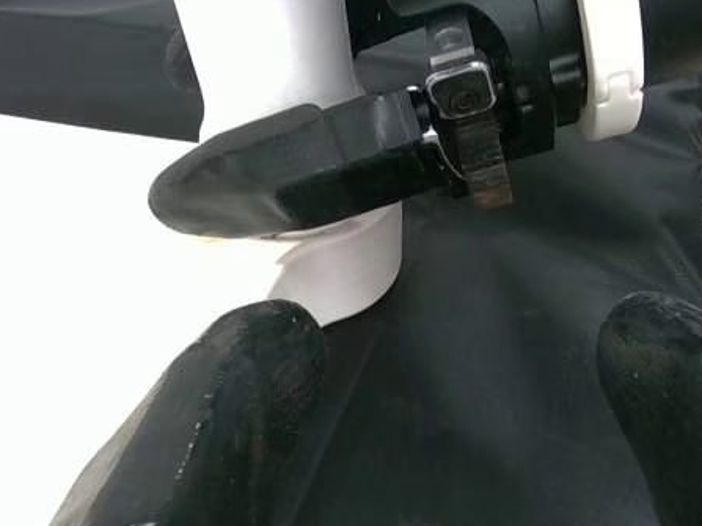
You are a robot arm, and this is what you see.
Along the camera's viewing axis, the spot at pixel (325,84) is 15.1cm out.
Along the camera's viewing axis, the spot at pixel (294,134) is 12.9cm out.
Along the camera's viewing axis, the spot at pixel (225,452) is 6.6cm out.
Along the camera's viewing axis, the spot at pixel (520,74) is 12.5cm out.
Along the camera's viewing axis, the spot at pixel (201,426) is 6.5cm out.
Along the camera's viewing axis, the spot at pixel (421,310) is 21.4cm out.
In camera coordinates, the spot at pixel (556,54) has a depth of 12.2cm.
